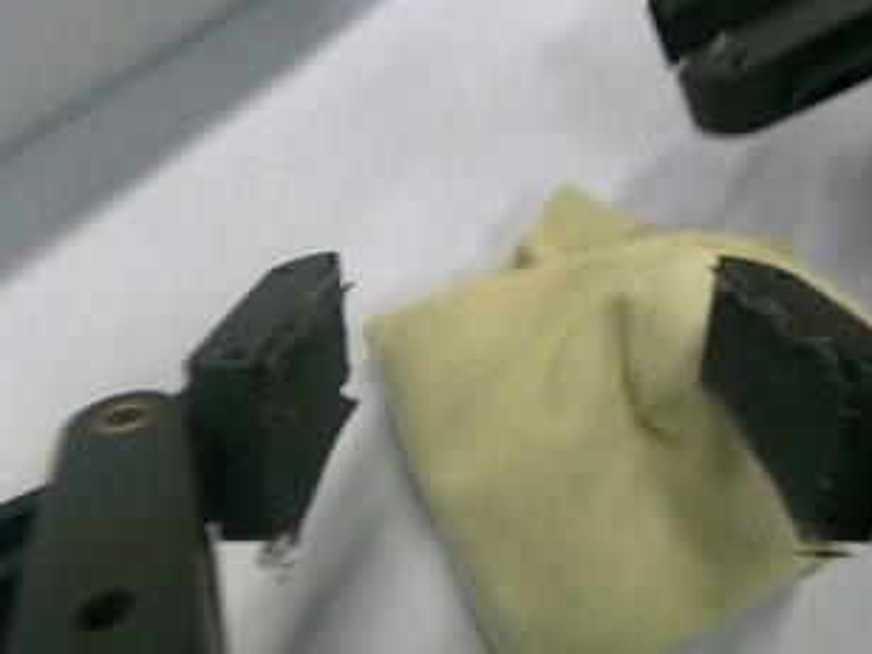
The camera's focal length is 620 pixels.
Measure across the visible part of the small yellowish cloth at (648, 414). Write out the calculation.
Real size ≈ 10.2 cm
Endpoints: (553, 201), (735, 609)
Apparent size = √((735 − 553)² + (609 − 201)²) = 447 px
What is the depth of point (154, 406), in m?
0.073
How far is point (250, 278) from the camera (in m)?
0.149
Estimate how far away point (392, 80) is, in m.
0.183
